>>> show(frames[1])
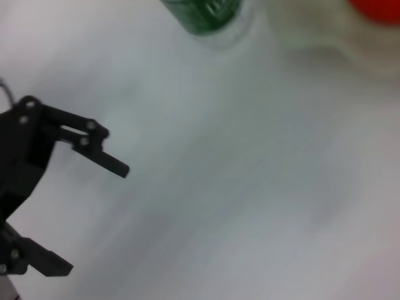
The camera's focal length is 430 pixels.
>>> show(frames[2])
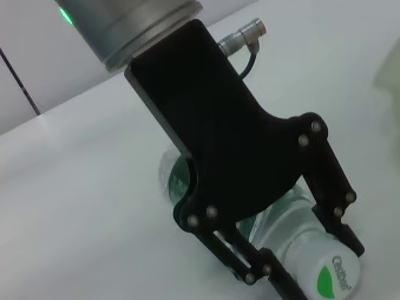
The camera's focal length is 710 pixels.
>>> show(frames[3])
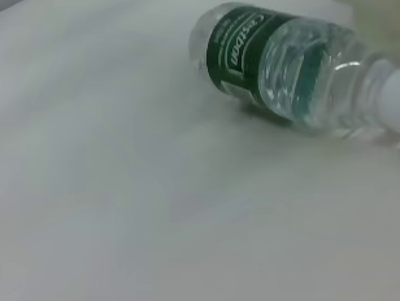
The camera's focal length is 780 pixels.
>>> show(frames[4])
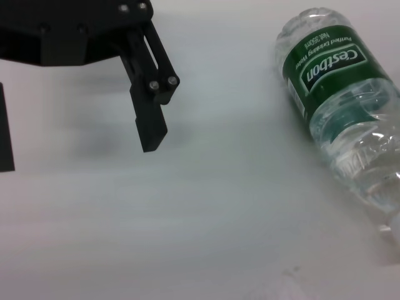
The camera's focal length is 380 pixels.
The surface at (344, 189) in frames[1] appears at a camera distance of 30.1 cm.
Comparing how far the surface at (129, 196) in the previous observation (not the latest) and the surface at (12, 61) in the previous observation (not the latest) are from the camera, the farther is the surface at (12, 61) in the previous observation (not the latest).
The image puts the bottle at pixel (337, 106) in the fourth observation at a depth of 23.2 cm.
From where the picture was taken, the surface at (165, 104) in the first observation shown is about 38.1 cm away.
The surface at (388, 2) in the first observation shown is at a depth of 29.2 cm.
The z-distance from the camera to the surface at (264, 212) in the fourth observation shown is 24.7 cm.
